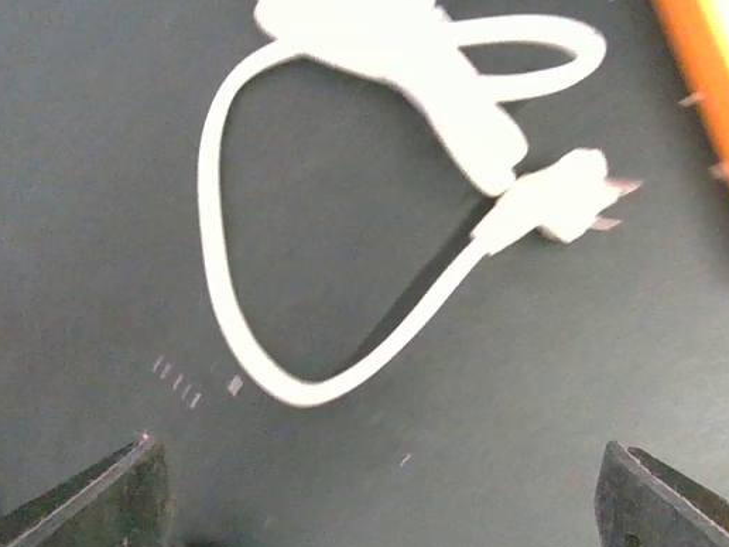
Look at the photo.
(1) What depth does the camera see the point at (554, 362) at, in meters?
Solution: Looks like 0.230 m.
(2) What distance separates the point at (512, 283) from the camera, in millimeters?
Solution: Looks like 241 mm.
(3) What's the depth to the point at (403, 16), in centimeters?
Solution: Maybe 25.7 cm.
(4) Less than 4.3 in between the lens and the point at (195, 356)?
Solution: No
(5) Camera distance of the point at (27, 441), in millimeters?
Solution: Somewhere near 271 mm.
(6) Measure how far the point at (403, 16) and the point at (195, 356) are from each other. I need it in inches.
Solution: Roughly 7.3 in in a straight line.
